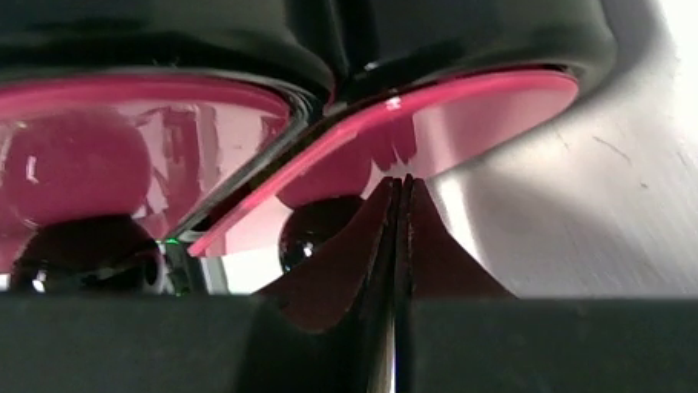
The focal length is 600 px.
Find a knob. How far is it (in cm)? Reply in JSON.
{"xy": [306, 235], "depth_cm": 15.7}
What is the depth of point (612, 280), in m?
0.128
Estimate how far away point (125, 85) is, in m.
0.065
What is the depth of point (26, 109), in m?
0.064
